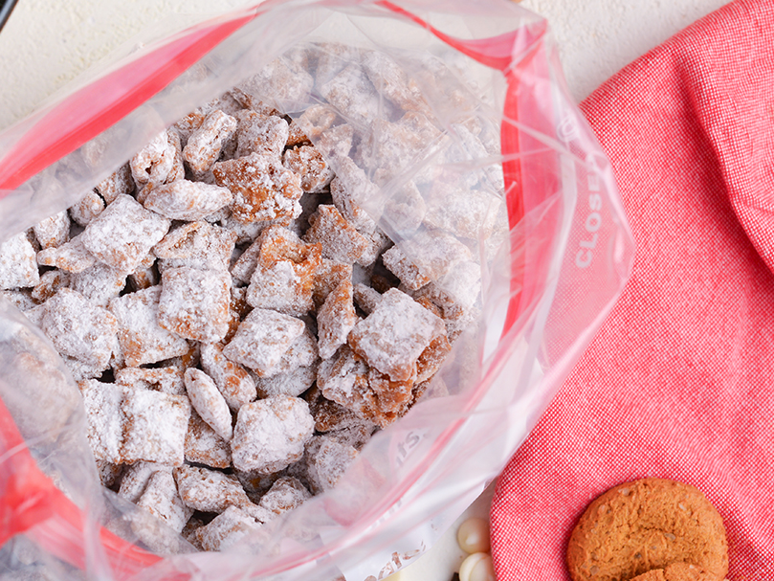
**Find the depth of the gingersnap cookie at (643,535).**
359 millimeters

**What's the distance between the plastic ziplock bag at (26,407) and the gingersnap cookie at (643,535)?**
197 millimeters

**What's the spatial distance between the surface at (545,340) and the surface at (326,63)?**
110 millimeters

**Verify: the surface at (326,63) has smaller depth from the camera than the surface at (414,502).**
No

**Say the depth of the plastic ziplock bag at (26,407).**
311 millimeters

**If I'm looking through this camera, how far away is the surface at (584,476)?**
366 millimeters

**Say how far the surface at (584,476) is from the surface at (414,502).**
88 millimeters

